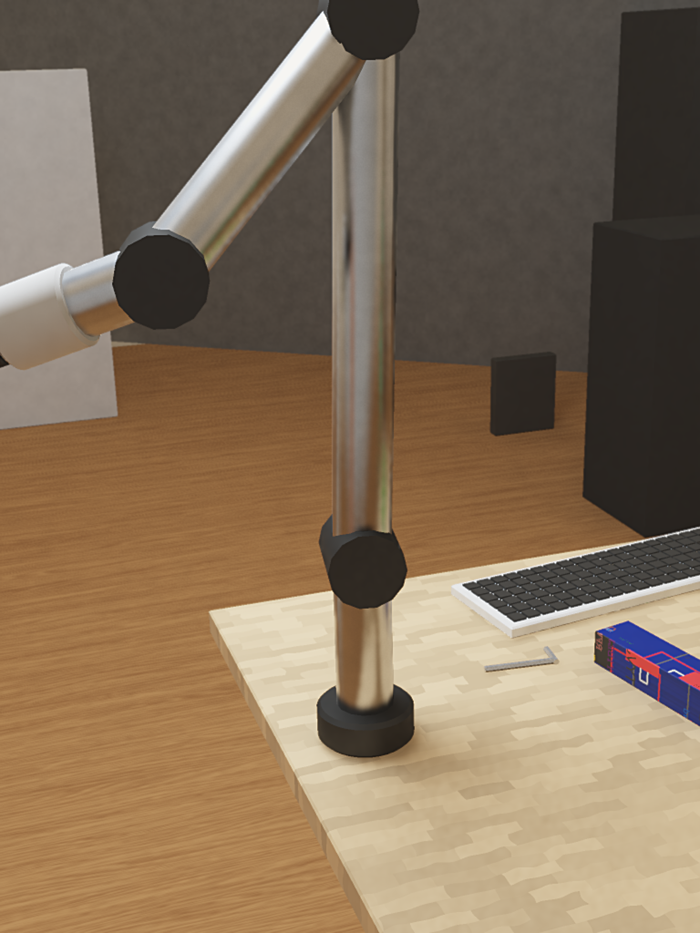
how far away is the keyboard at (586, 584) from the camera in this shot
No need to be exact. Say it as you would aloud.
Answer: one hundred forty-three centimetres
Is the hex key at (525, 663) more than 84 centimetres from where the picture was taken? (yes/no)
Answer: yes
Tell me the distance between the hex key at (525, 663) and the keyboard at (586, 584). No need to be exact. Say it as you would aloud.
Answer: nineteen centimetres
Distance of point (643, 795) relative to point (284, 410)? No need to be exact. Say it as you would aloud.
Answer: three hundred sixty centimetres
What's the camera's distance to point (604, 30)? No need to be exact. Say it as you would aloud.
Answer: four hundred fifty-seven centimetres
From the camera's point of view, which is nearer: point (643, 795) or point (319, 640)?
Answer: point (643, 795)
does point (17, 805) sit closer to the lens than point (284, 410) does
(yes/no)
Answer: yes
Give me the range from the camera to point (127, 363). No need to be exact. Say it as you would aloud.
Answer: five hundred thirty-three centimetres
